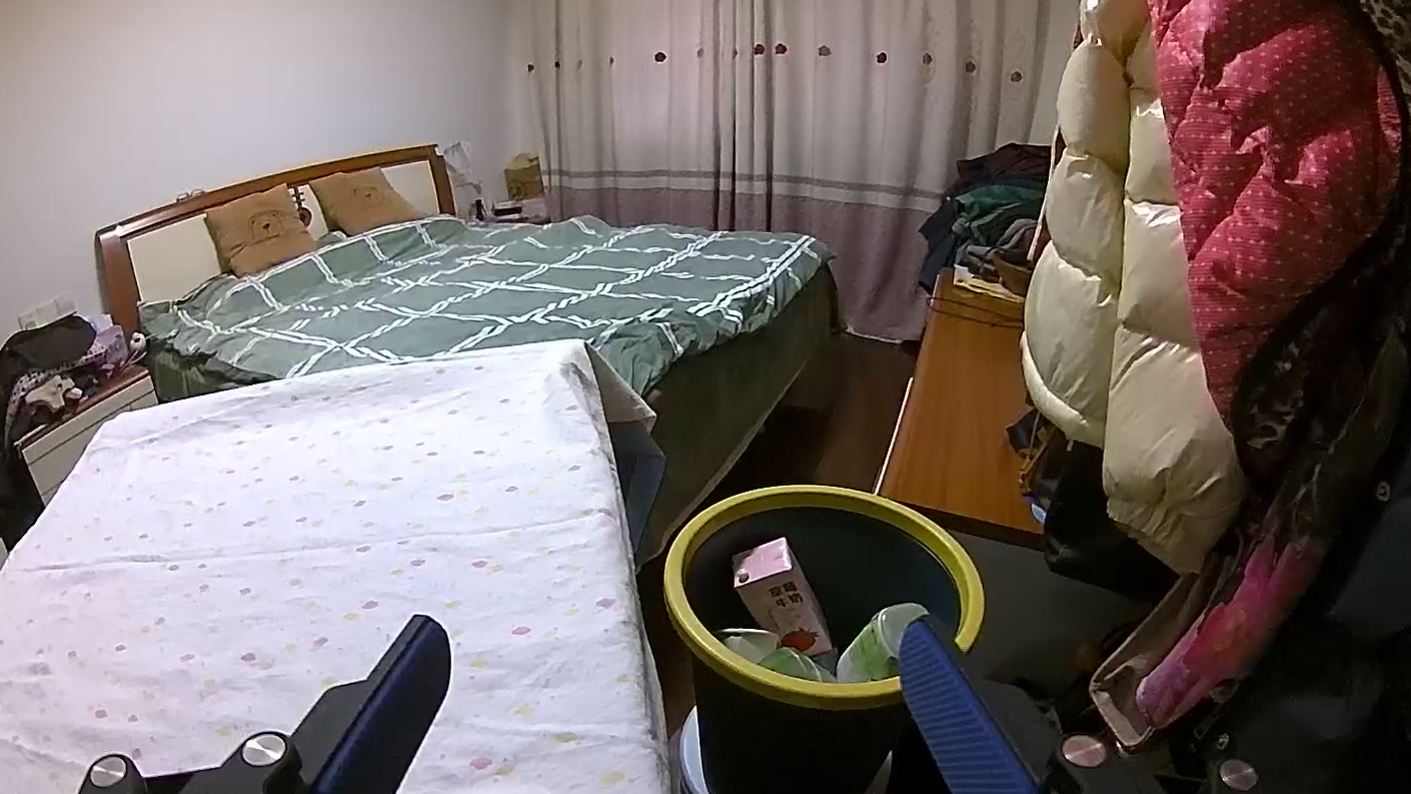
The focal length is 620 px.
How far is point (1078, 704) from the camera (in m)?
0.634
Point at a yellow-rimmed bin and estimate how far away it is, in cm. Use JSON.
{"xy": [792, 751], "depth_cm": 39.9}
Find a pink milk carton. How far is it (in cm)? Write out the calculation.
Location: (770, 580)
Endpoints: (754, 618), (810, 590)
Size in pixels = sqrt((810 - 754)**2 + (618 - 590)**2) = 63 px
Actual size ~ 5.3 cm
Depth = focal length * actual size / size in pixels = 620 * 5.3 / 63 = 52.2 cm
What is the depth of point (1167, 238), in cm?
27.2
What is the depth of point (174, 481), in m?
0.456
